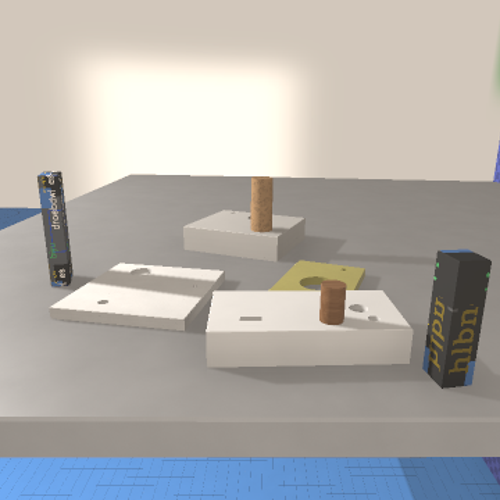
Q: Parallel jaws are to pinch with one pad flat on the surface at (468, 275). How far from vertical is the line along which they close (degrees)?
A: about 90°
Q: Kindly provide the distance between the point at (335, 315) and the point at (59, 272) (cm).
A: about 30.4 cm
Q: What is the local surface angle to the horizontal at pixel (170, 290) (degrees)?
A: about 0°
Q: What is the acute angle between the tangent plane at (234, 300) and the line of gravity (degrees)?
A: about 90°
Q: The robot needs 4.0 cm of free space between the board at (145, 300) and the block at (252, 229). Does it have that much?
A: yes
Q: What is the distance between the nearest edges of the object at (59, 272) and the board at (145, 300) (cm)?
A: about 3.0 cm
